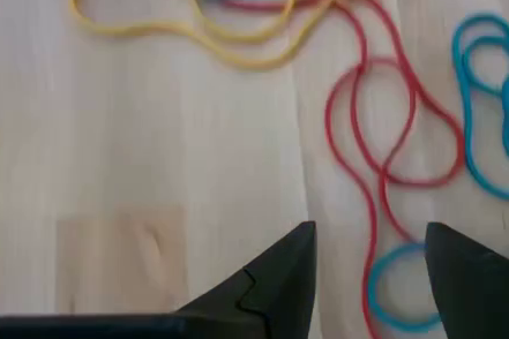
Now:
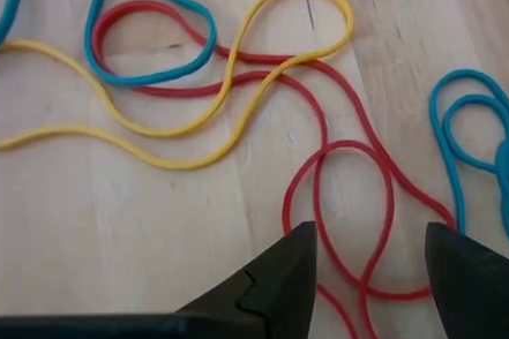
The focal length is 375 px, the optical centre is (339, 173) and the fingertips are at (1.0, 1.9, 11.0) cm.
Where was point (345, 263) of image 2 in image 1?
[371, 151]
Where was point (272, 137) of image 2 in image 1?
[323, 50]
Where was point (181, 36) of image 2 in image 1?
out of view
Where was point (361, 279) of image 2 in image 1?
[382, 165]
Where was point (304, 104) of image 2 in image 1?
[351, 27]
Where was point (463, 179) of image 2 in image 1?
[474, 100]
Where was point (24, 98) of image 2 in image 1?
out of view
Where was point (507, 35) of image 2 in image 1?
out of view
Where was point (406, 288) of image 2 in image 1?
[418, 177]
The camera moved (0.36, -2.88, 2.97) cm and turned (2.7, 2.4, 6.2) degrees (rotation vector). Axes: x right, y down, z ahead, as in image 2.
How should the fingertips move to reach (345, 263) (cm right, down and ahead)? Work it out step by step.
Same point in image 1: (371, 151)
Lens distortion: small
Corrected for the turn = (371, 151) rotated by (-2.7, -2.4, -6.2) degrees = (354, 166)
Shift in y = 166 - 263 = -97 px
Pixels from centre = 166 - 173 = -7 px
Depth = (focal length * move down - pixels from centre * move ahead) / shift = (375 * (-2.88) - (-7) * 2.97) / (-97) = (-1080 - (-20.79)) / (-97) = -1059.21 / (-97) = 10.9 cm
Right of the camera = (x - centre x) * depth / focal length = (345 - 339) * 10.9 / 375 = 0.2 cm
Down from the camera = (y - centre y) * depth / focal length = (263 - 173) * 10.9 / 375 = 2.6 cm
From the fingertips = (right, down, depth) - fingertips = (0.2, 2.6, 10.9) - (1.0, 1.9, 11.0) = (-0.8, 0.7, -0.1) cm
Between the fingers? yes
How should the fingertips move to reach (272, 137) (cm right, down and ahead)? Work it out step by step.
Same point in image 1: (323, 50)
Lens distortion: small
Corrected for the turn = (323, 50) rotated by (-2.7, -2.4, -6.2) degrees = (295, 72)
Shift in y = 72 - 137 = -65 px
Pixels from centre = 72 - 173 = -101 px
Depth = (focal length * move down - pixels from centre * move ahead) / shift = (375 * (-2.88) - (-101) * 2.97) / (-65) = (-1080 - (-299.97)) / (-65) = -780.03 / (-65) = 12.0 cm
Right of the camera = (x - centre x) * depth / focal length = (272 - 339) * 12.0 / 375 = -2.1 cm
Down from the camera = (y - centre y) * depth / focal length = (137 - 173) * 12.0 / 375 = -1.2 cm
From the fingertips = (right, down, depth) - fingertips = (-2.1, -1.2, 12.0) - (1.0, 1.9, 11.0) = (-3.1, -3.1, 1.0) cm
Between the fingers? no
